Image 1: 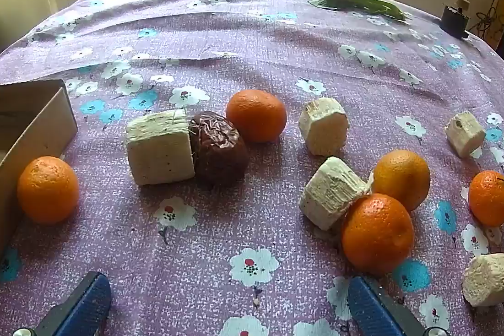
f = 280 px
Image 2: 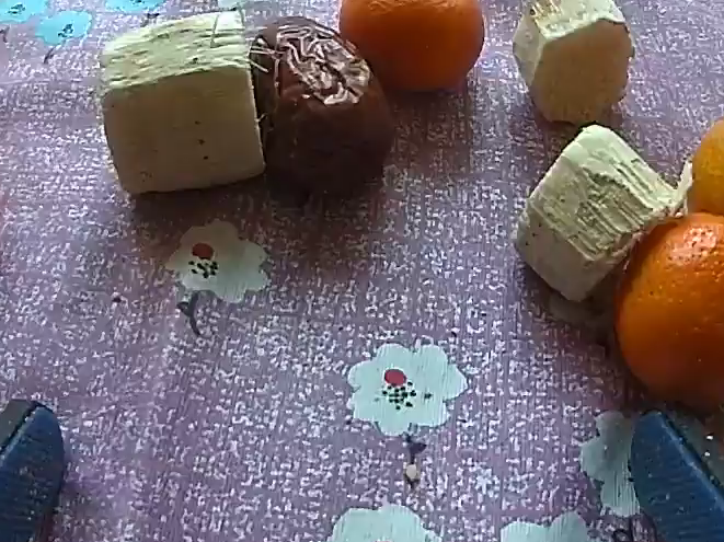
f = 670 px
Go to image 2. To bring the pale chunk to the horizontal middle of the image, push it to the right.
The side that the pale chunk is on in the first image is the left.
